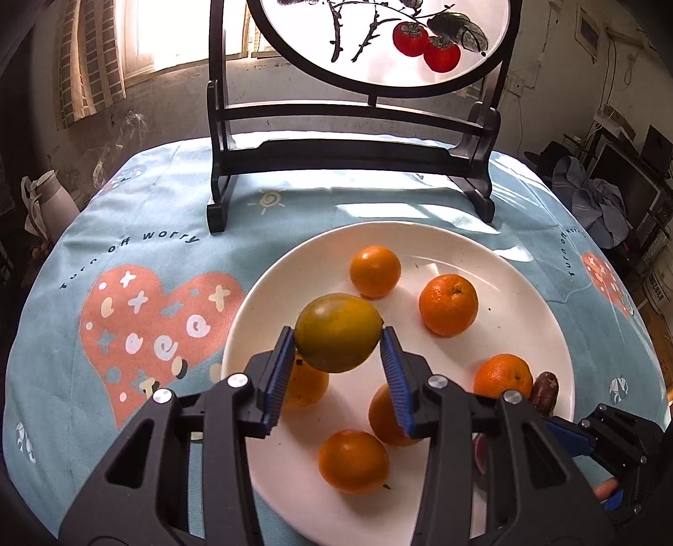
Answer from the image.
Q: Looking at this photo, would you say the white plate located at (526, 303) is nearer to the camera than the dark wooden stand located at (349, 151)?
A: Yes.
